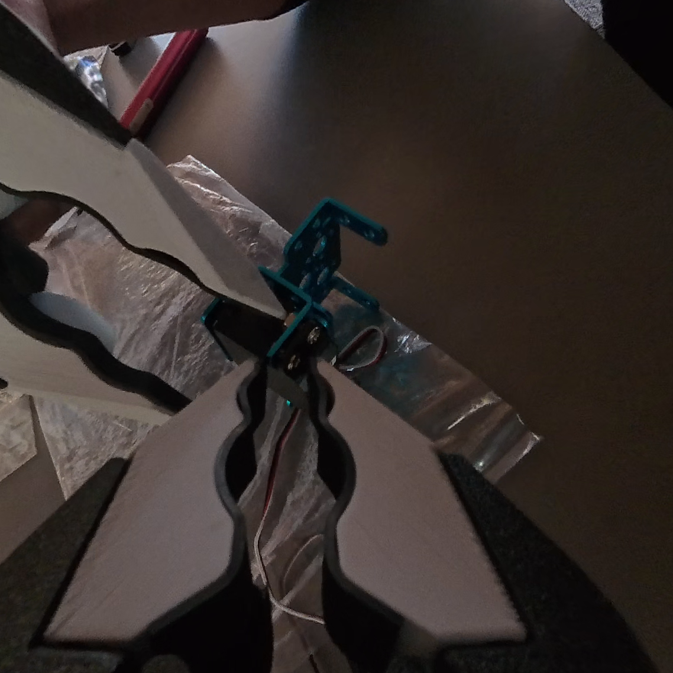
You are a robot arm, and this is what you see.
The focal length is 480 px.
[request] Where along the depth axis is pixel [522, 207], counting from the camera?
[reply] 218 millimetres
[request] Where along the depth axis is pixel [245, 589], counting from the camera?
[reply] 65 millimetres
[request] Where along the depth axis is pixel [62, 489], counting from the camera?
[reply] 223 millimetres
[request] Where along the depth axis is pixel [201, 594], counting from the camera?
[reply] 61 millimetres
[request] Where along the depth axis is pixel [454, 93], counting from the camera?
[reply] 273 millimetres
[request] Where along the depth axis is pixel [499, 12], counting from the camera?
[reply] 295 millimetres
